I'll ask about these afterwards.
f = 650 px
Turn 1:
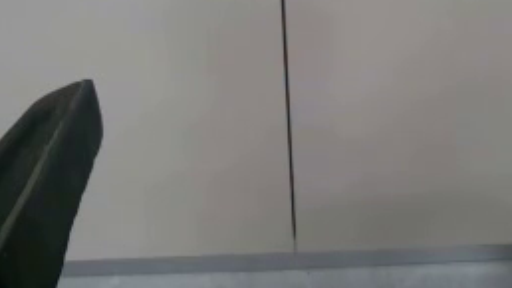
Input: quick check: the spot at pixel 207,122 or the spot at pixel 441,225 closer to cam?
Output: the spot at pixel 207,122
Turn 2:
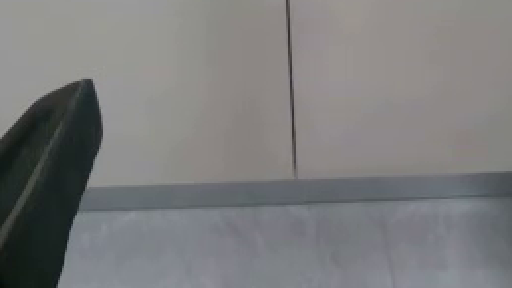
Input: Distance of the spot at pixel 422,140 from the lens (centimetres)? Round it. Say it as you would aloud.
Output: eighty-two centimetres
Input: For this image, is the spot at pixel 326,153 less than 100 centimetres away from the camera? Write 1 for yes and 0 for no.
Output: 1
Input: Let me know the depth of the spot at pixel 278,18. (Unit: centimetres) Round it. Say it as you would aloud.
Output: sixty-nine centimetres
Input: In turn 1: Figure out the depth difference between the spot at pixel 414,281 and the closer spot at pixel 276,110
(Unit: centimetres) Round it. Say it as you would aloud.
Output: twenty-five centimetres
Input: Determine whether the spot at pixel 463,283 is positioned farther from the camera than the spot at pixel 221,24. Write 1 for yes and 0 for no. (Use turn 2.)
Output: 1
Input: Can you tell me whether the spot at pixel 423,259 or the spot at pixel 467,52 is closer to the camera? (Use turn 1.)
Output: the spot at pixel 467,52
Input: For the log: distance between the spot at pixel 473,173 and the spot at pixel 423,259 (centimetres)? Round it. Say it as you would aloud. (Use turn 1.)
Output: twenty-three centimetres
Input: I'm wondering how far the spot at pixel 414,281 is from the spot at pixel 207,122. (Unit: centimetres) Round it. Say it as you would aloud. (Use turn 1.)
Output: forty-one centimetres
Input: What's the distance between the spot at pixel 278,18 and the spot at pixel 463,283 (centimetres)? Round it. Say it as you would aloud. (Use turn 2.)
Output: forty-five centimetres
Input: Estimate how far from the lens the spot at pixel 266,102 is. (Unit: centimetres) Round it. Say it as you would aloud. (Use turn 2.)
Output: seventy-eight centimetres
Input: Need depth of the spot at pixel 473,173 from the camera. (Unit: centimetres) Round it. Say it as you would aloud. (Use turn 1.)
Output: sixty-nine centimetres
